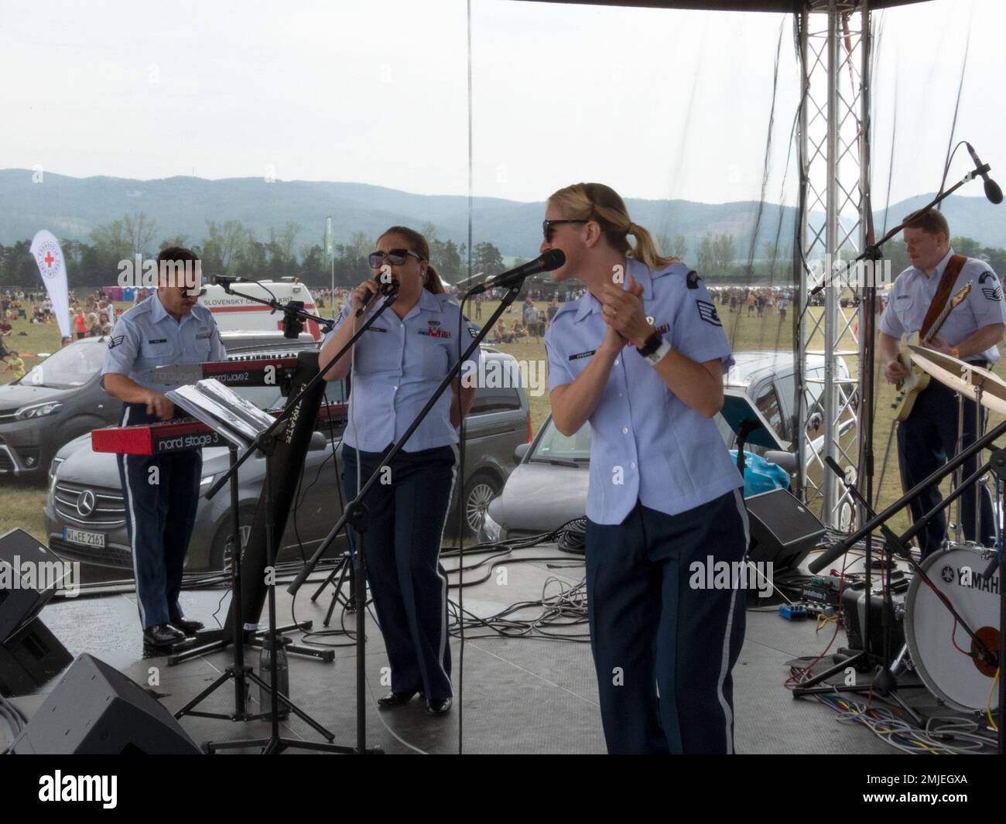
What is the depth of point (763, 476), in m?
5.855
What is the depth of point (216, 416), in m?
3.023
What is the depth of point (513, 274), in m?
2.068
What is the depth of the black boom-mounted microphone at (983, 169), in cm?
361.5
